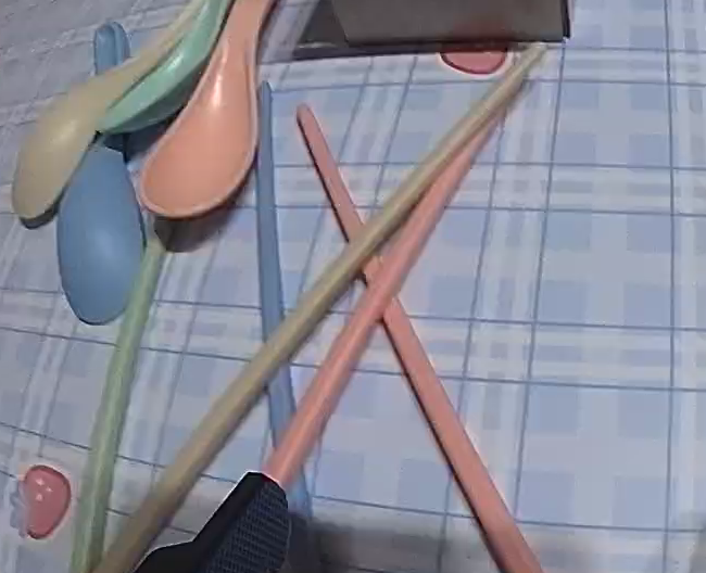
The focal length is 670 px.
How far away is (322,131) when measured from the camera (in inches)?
8.73

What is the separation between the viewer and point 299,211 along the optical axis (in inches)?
8.31

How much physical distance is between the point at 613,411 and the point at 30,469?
0.18 m

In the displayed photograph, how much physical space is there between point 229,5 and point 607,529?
23.5 cm

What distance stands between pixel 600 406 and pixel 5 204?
0.857 ft

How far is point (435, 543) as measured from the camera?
150mm

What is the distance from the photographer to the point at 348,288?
19.2 cm

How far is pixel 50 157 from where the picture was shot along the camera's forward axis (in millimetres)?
244

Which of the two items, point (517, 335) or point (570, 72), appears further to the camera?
point (570, 72)

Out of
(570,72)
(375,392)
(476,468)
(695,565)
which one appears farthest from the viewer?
(570,72)

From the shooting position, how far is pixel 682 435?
14.0cm

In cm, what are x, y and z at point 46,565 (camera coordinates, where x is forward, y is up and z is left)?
(18.5, -8.5, 10.4)

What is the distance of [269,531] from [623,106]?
0.16 metres

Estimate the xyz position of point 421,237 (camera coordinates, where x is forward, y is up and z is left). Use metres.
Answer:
(0.189, 0.014, -0.019)

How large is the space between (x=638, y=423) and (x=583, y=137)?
90mm

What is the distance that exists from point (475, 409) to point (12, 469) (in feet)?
0.53

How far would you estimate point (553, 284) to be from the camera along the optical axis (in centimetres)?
17.0

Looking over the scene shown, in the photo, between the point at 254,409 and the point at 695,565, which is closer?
the point at 695,565

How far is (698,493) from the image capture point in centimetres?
13.3

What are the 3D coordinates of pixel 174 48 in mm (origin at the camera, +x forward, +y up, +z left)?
(269, 99, 82)

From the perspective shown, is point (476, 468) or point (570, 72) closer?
point (476, 468)

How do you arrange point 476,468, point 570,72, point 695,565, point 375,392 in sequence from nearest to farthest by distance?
point 695,565 < point 476,468 < point 375,392 < point 570,72

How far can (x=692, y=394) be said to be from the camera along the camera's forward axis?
14.4 cm
